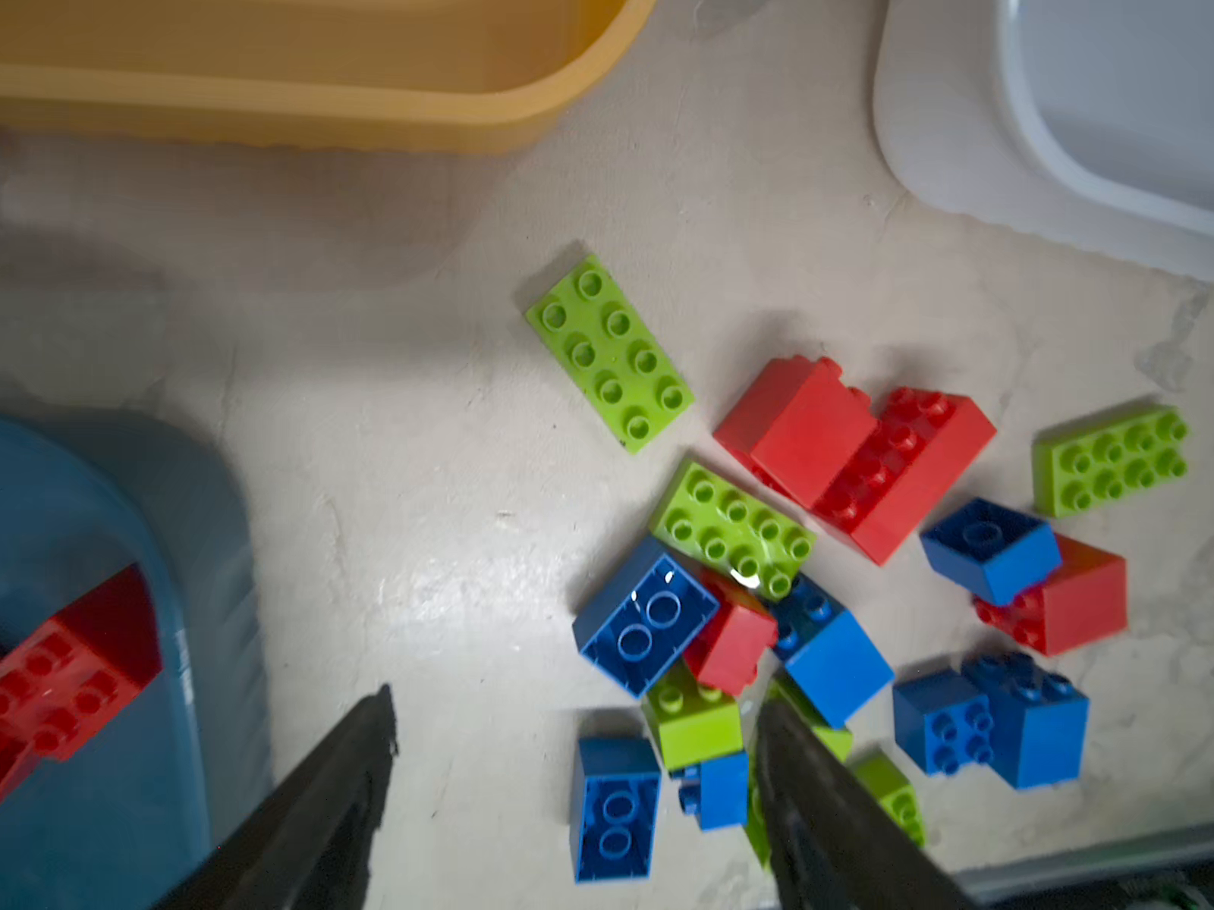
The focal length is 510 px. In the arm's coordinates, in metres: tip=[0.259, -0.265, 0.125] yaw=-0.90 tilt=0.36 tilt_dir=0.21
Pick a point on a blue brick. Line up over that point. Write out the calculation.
Blue brick: at (636, 627)
Going straight down, the gripper lands at: (535, 536)
Offset right in the image ≈ 0.036 m
Offset up in the image ≈ -0.030 m
Image right, in the arm's axes = (cos(yaw), sin(yaw)) = (cos(-0.90), sin(-0.90)) = (0.622, -0.783)
Image up, in the arm's axes = (-sin(yaw), cos(yaw)) = (0.783, 0.622)
Move = offset right × image right + offset up × image up = 0.036 × (0.622, -0.783) + (-0.030) × (0.783, 0.622) = (-0.001, -0.047) m
Target = tip + move = (0.259, -0.265) + (-0.001, -0.047) = (0.258, -0.312) m
Length of the move = √((-0.001)² + (-0.047)²) = 0.047 m
Lined up to begin with (within 0.02 m)? 0.047 ≥ 0.02, so no
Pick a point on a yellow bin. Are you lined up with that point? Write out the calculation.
Yellow bin: at (145, 51)
Going straight down, the gripper lands at: (535, 536)
Offset right in the image ≈ -0.118 m
Offset up in the image ≈ 0.152 m
Image right, in the arm's axes = (cos(yaw), sin(yaw)) = (cos(-0.90), sin(-0.90)) = (0.622, -0.783)
Image up, in the arm's axes = (-sin(yaw), cos(yaw)) = (0.783, 0.622)
Move = offset right × image right + offset up × image up = -0.118 × (0.622, -0.783) + 0.152 × (0.783, 0.622) = (0.046, 0.187) m
Target = tip + move = (0.259, -0.265) + (0.046, 0.187) = (0.305, -0.078) m
Length of the move = √(0.046² + 0.187²) = 0.193 m
Lined up (within 0.02 m)? 0.193 ≥ 0.02, so no
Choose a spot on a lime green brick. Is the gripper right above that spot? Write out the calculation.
Lime green brick: at (1111, 459)
Going straight down, the gripper lands at: (535, 536)
Offset right in the image ≈ 0.255 m
Offset up in the image ≈ 0.024 m
Image right, in the arm's axes = (cos(yaw), sin(yaw)) = (cos(-0.90), sin(-0.90)) = (0.622, -0.783)
Image up, in the arm's axes = (-sin(yaw), cos(yaw)) = (0.783, 0.622)
Move = offset right × image right + offset up × image up = 0.255 × (0.622, -0.783) + 0.024 × (0.783, 0.622) = (0.177, -0.185) m
Target = tip + move = (0.259, -0.265) + (0.177, -0.185) = (0.436, -0.450) m
Length of the move = √(0.177² + (-0.185)²) = 0.256 m
Lined up (within 0.02 m)? 0.256 ≥ 0.02, so no
